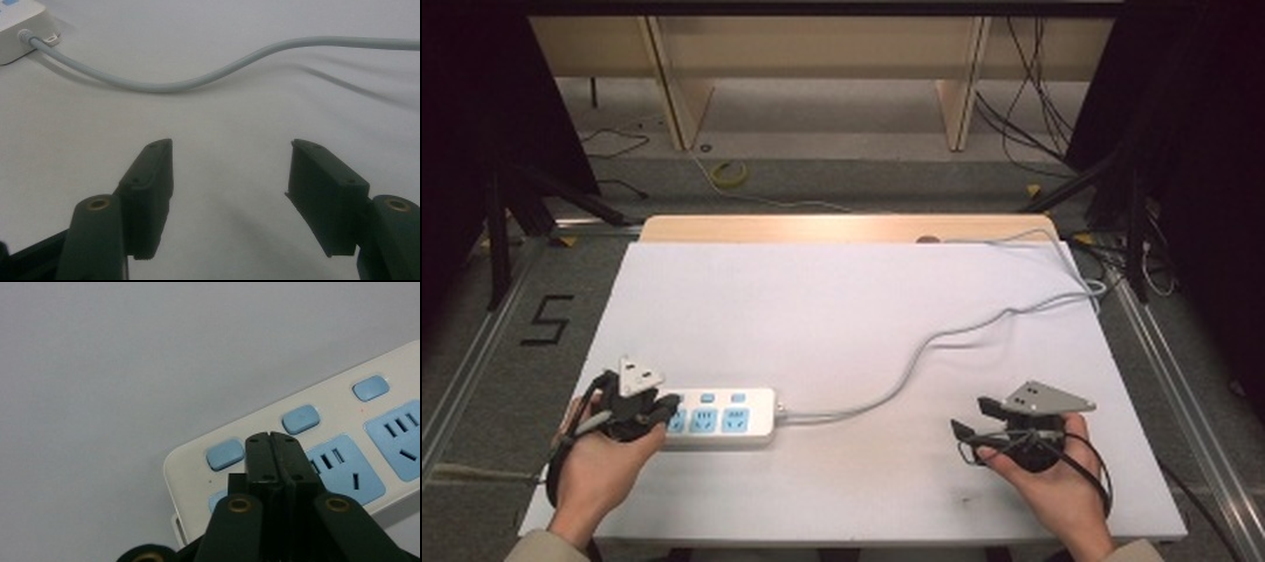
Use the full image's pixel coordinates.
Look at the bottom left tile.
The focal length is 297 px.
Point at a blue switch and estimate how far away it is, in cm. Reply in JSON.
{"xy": [225, 454], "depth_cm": 14.6}
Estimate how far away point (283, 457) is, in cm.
9.5
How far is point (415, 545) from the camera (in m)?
0.150
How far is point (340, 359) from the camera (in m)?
0.203
